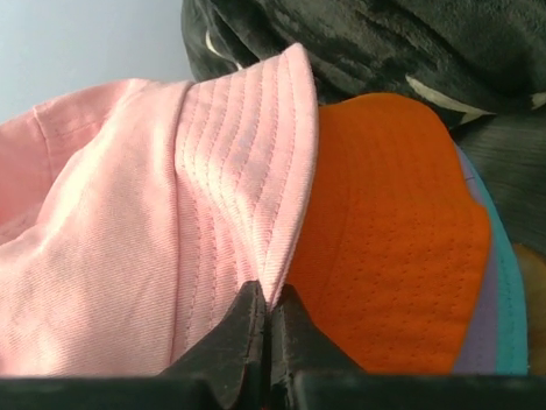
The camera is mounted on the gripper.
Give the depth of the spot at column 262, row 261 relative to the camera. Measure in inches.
5.2
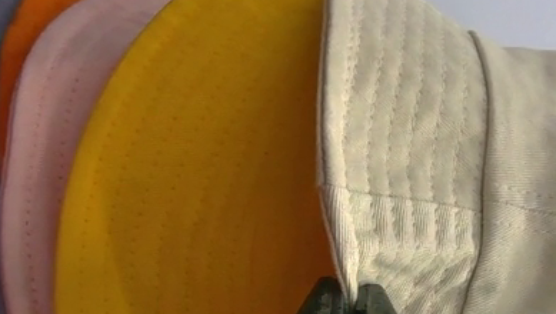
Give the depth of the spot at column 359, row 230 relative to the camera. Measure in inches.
6.1
